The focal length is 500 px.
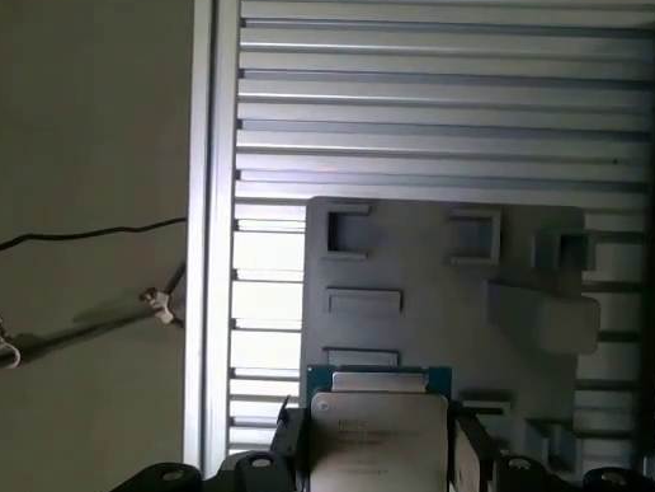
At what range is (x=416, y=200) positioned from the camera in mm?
390

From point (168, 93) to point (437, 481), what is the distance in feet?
4.053

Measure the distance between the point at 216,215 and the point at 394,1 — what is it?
0.218m

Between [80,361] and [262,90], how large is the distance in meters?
1.080

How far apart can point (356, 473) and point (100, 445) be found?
4.245 feet

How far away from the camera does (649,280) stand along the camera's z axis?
37.8cm

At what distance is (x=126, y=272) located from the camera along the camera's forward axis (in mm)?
1226

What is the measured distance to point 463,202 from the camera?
38.9 centimetres

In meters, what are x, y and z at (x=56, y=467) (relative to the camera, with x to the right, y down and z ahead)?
(-0.683, 0.556, 1.239)

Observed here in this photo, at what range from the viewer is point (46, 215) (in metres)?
1.234

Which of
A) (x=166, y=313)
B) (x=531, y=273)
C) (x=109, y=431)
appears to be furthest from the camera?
(x=109, y=431)

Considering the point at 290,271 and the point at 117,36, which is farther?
the point at 117,36

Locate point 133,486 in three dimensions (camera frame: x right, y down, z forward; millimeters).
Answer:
(-39, 49, 99)

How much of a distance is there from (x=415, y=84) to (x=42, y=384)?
123.8 cm

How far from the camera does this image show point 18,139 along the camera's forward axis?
123.9cm

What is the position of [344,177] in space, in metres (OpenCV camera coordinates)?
(0.014, -0.054, 0.399)

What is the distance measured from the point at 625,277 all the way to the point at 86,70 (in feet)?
4.129

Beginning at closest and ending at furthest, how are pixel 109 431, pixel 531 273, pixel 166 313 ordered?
pixel 531 273 → pixel 166 313 → pixel 109 431

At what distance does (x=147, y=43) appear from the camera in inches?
48.54

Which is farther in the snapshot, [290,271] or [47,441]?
[47,441]

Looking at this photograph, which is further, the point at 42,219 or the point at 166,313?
the point at 42,219

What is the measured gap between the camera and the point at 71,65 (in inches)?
48.76

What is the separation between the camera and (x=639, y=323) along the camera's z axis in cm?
38.7
